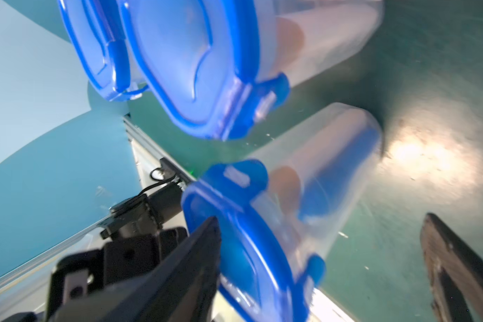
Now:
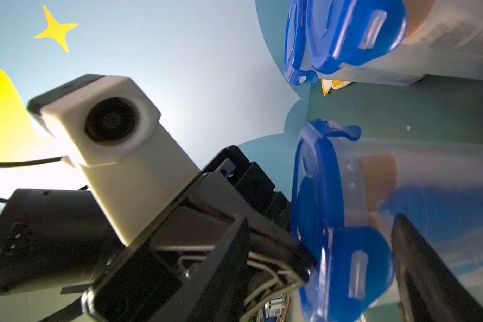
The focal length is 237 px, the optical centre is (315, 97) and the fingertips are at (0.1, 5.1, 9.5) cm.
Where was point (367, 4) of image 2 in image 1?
[256, 96]
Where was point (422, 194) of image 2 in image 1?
[317, 182]
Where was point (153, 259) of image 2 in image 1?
out of view
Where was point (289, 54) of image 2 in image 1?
[98, 66]
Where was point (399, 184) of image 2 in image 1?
[303, 188]
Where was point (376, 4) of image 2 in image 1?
[264, 92]
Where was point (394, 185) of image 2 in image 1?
[300, 191]
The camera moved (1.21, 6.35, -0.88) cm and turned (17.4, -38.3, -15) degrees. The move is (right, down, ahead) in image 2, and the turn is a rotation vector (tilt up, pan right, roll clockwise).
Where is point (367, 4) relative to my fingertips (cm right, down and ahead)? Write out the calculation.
Match in image 1: (256, 96)
Lens distortion: small
With the camera's turn undone = (256, 96) rotated by (-17.4, 38.3, 15) degrees = (414, 180)
Parallax in y = 180 - 4 = 176 px
Pixels from centre = 180 - 97 = 83 px
Depth = (focal length × move down - pixels from centre × move ahead) / parallax = (237 × 6.35 - 83 × (-0.88)) / 176 = (1504.95 - (-73.04)) / 176 = 1577.99 / 176 = 9.0 cm
Right of the camera ≈ 2.0 cm
Down from the camera ≈ -3.2 cm
From the fingertips = (right, down, depth) - fingertips = (2.0, -3.2, 9.0) - (0.1, 5.1, 9.5) = (1.9, -8.3, -0.5) cm
Between the fingers? no
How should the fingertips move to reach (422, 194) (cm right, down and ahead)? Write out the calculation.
Match in image 1: (317, 182)
Lens distortion: small
With the camera's turn undone = (317, 182) rotated by (-17.4, 38.3, 15) degrees = (475, 341)
Parallax in y = 341 - 194 = 147 px
Pixels from centre = 341 - 97 = 244 px
Depth = (focal length × move down - pixels from centre × move ahead) / parallax = (237 × 6.35 - 244 × (-0.88)) / 147 = (1504.95 - (-214.72)) / 147 = 1719.67 / 147 = 11.7 cm
Right of the camera ≈ 5.3 cm
Down from the camera ≈ 4.5 cm
From the fingertips = (right, down, depth) - fingertips = (5.3, 4.5, 11.7) - (0.1, 5.1, 9.5) = (5.2, -0.6, 2.2) cm
Between the fingers? no
